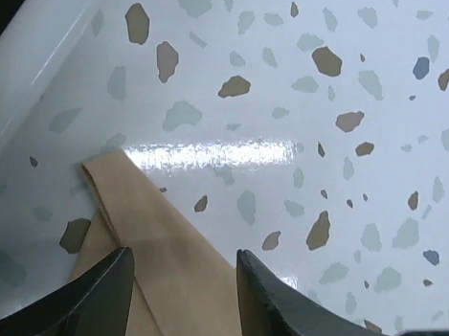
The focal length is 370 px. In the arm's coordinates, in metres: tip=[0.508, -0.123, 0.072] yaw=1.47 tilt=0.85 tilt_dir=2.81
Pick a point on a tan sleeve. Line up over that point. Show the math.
Tan sleeve: pixel (170, 251)
Where the gripper would land: (163, 239)
Gap right in the picture: about 0.004 m
Gap up in the picture: about -0.006 m
Picture right, in the arm's axes = (cos(yaw), sin(yaw)) = (cos(1.47), sin(1.47)) = (0.101, 0.995)
Picture up, in the arm's axes = (-sin(yaw), cos(yaw)) = (-0.995, 0.101)
Move = gap right * picture right + gap up * picture up = 0.004 * (0.101, 0.995) + (-0.006) * (-0.995, 0.101) = (0.006, 0.003) m
Goal = tip + move = (0.508, -0.123) + (0.006, 0.003) = (0.514, -0.120) m
Distance to move = sqrt(0.006^2 + 0.003^2) = 0.007 m
Lined up before moving (within 0.02 m)? 0.007 < 0.02, so yes
